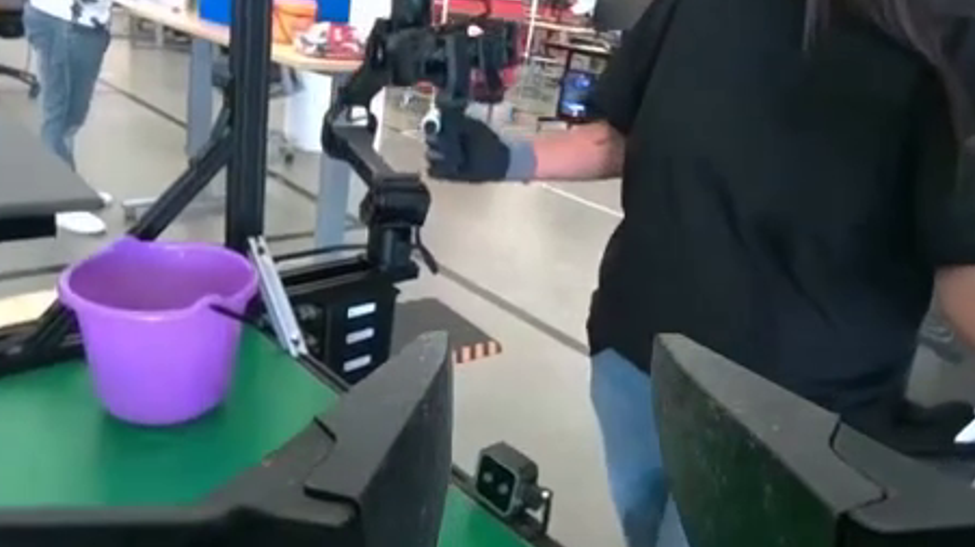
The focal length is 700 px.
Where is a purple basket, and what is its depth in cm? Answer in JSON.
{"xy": [158, 325], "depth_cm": 56.9}
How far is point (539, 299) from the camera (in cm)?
311.1
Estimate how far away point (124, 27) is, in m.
5.717
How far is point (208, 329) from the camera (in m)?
0.599
